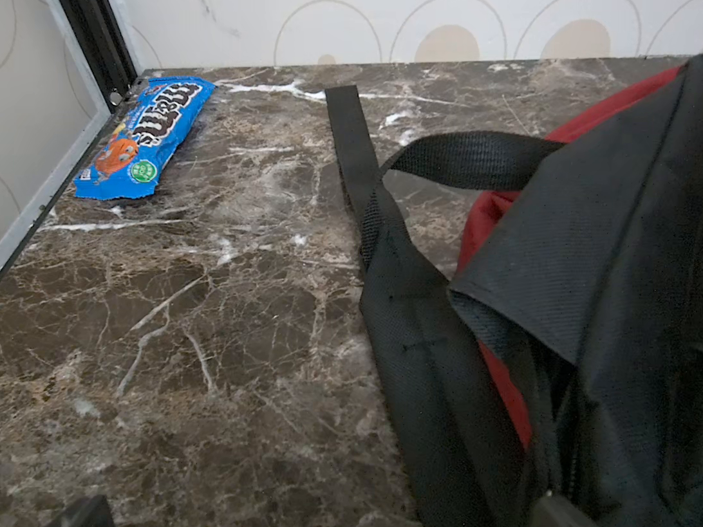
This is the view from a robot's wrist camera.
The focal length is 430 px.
[request] If I drew a straight line from the point at (489, 340) to the point at (595, 132), how long would it be in millimeters? Roughly is fine.
[reply] 98 mm
[request] Which sits further from the lens, the point at (637, 253) or the point at (515, 33)?
[reply] the point at (515, 33)
[request] What distance separates the point at (52, 163) from the camera in millimeters? Roughly is fine.
[reply] 354 mm
